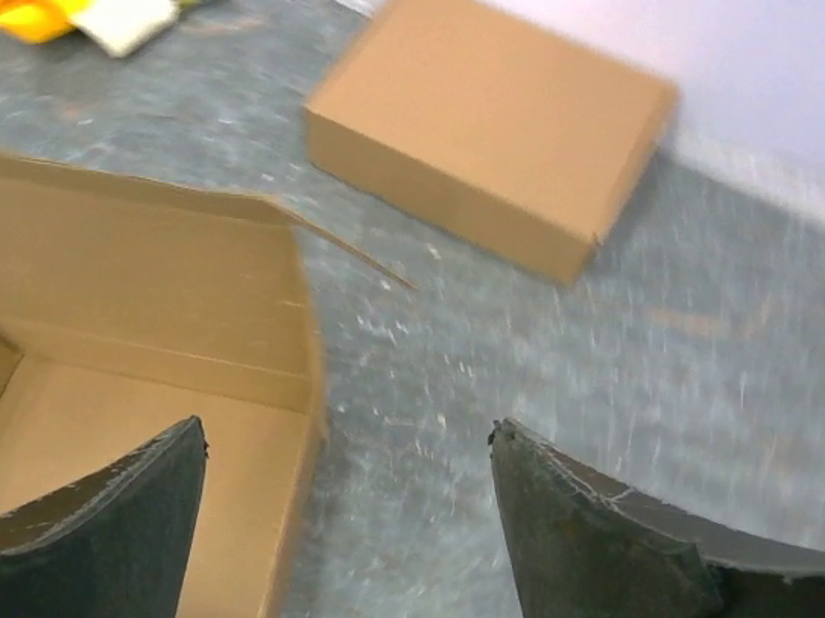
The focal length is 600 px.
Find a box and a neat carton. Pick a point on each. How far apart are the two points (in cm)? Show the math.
Box: pixel (126, 307), depth ≈ 33.5 cm
Neat carton: pixel (497, 129), depth ≈ 47.5 cm
Gap in the image plane ≈ 29.0 cm
Depth gap = 47.5 − 33.5 = 14.0 cm
Distance = √(gap in the image plane² + depth gap²) = √(29.0² + 14.0²) = 32.2 cm
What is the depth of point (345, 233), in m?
0.514
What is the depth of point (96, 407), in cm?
45.5
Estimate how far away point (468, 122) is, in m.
0.477
